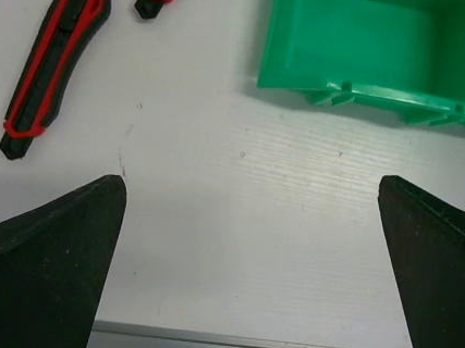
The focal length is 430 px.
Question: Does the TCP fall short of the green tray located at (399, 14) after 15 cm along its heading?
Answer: Yes

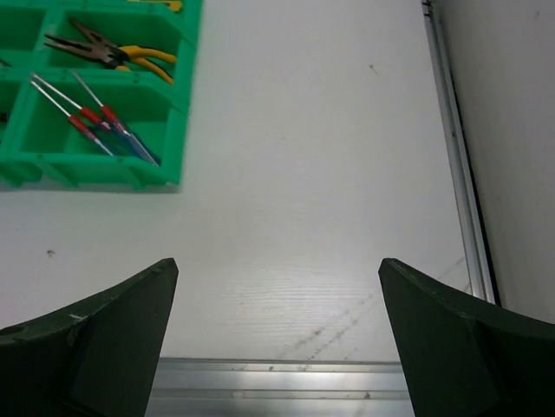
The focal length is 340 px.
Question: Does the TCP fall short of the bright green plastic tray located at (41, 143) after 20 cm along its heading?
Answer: Yes

